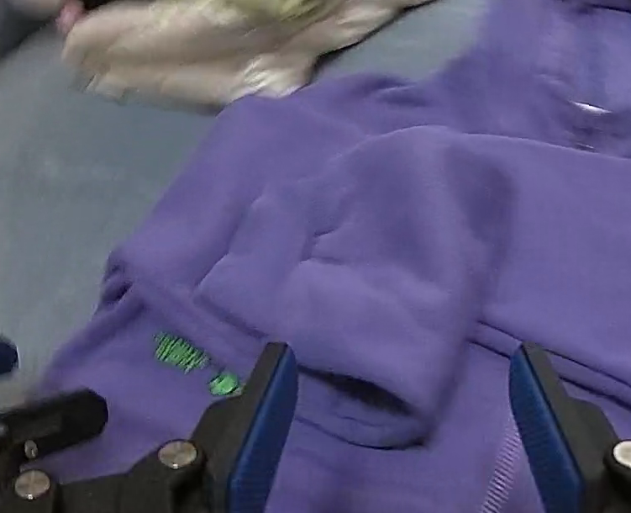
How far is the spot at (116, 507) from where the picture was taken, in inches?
I'd say 2.9 in.

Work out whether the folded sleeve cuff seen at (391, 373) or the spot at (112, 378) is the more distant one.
The spot at (112, 378), I'd say.

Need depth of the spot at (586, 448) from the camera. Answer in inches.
Approximately 2.9 in.

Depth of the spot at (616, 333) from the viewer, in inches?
Looks like 8.5 in.

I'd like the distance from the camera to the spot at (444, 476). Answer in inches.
It's about 7.7 in away.

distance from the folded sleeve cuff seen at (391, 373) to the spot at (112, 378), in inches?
approx 5.7 in

